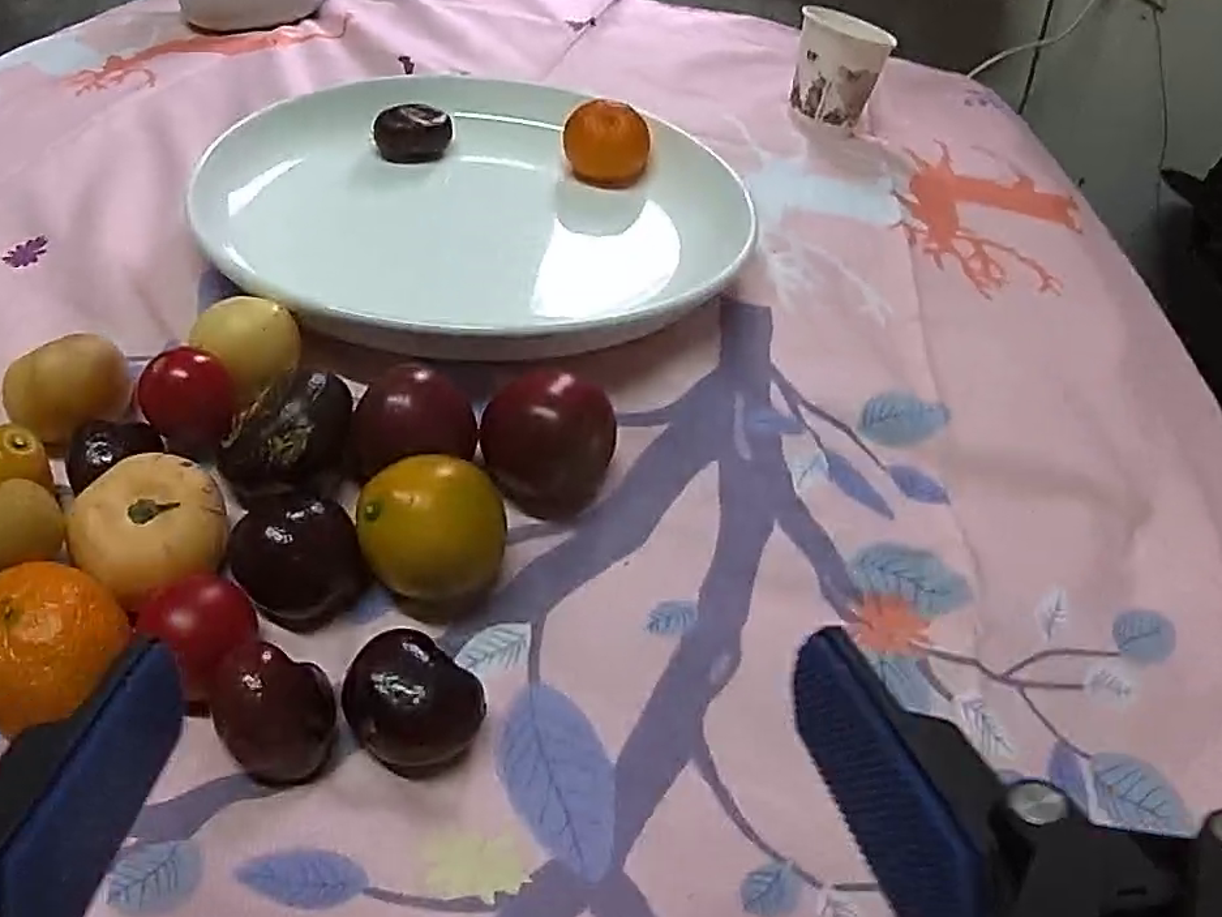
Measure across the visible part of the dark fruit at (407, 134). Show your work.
Real size ≈ 4.3 cm
Endpoints: (372, 134), (453, 134)
Size in the image = 453 − 372 = 81 px
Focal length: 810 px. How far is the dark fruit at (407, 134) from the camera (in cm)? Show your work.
Distance = focal length × real size ÷ size in the image = 810 × 4.3 ÷ 81 = 43.0 cm
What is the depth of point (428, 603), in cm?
21.7
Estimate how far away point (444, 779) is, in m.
0.177
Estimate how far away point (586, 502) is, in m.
0.250
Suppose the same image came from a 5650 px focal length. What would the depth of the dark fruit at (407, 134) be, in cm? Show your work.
Distance = focal length × real size ÷ size in the image = 5650 × 4.3 ÷ 81 = 299.9 cm
